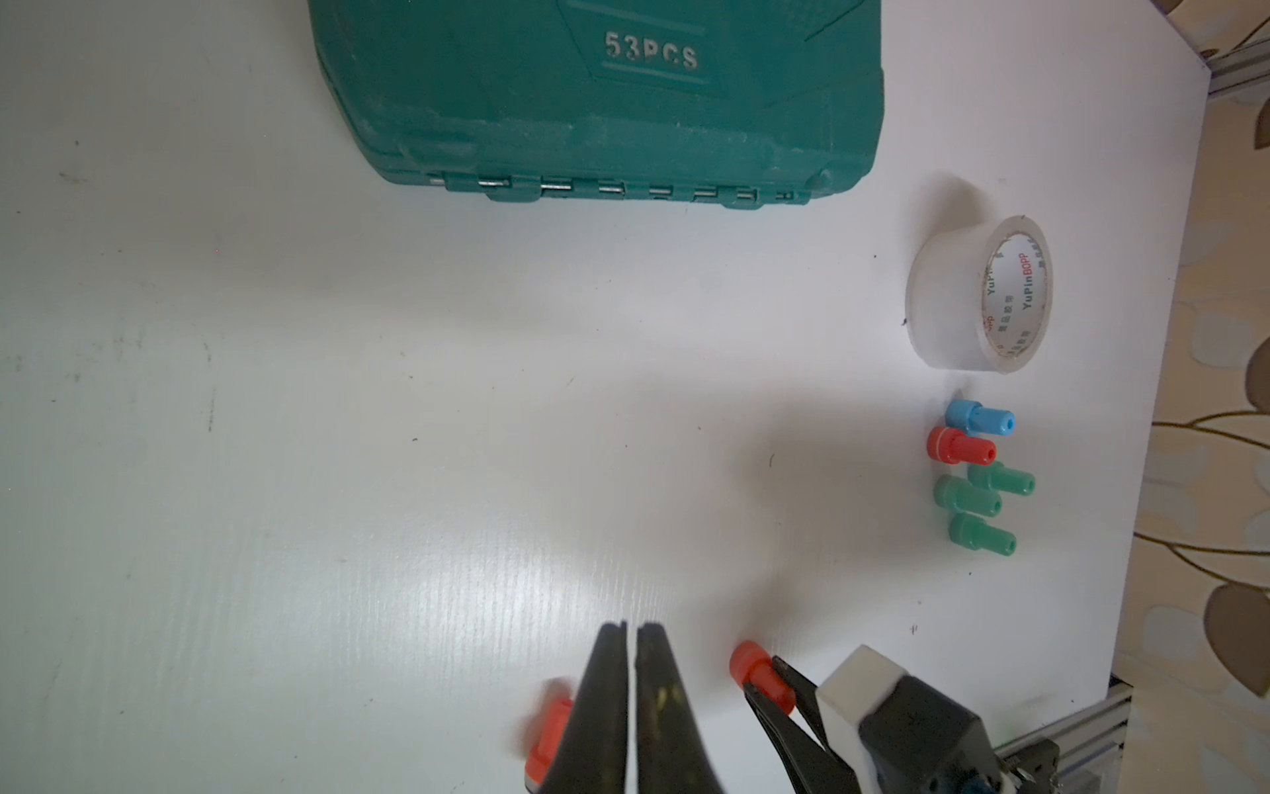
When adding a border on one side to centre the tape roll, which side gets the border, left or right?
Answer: right
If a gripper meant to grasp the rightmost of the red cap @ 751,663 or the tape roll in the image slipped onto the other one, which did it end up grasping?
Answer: the red cap
